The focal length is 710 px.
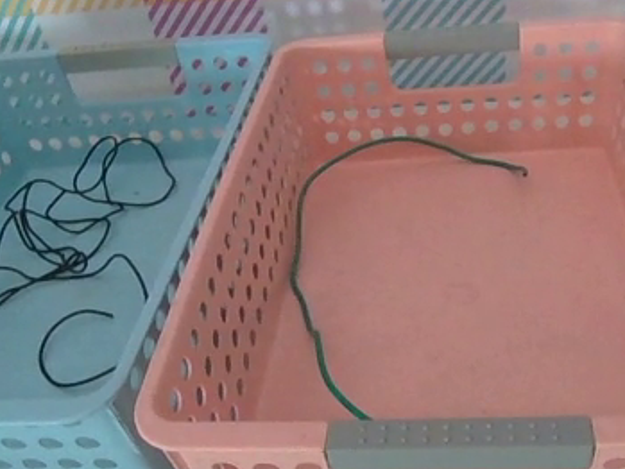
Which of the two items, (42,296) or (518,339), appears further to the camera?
(42,296)

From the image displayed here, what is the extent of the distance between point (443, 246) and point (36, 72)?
290 millimetres

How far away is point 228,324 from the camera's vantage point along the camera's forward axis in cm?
30.6

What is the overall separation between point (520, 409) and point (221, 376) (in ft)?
0.425

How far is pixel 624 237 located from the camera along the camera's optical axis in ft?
1.213

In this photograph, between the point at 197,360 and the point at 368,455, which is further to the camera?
the point at 197,360

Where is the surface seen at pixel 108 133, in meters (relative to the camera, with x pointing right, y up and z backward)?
(-0.137, 0.067, -0.512)

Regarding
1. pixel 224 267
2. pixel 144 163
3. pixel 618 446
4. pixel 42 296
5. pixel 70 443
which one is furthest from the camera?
pixel 144 163

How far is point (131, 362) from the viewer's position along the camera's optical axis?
0.247 metres

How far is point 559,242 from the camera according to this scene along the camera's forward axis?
0.376 meters

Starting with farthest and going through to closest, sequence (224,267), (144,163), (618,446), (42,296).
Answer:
1. (144,163)
2. (42,296)
3. (224,267)
4. (618,446)

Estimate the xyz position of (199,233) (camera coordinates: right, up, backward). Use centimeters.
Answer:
(-4.6, 0.0, -30.3)

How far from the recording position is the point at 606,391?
0.293 m

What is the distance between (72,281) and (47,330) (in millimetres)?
39

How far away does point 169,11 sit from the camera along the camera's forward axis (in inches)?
21.77

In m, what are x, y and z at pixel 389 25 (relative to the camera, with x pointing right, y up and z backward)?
(0.058, 0.152, -0.530)

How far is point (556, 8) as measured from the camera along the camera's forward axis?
501 millimetres

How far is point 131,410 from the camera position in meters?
0.250

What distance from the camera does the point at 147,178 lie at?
0.500 meters

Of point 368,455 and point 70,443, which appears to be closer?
point 368,455

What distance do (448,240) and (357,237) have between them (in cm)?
5.3

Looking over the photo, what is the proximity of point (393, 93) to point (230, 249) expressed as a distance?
0.179m

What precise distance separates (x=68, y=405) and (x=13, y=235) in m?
0.260
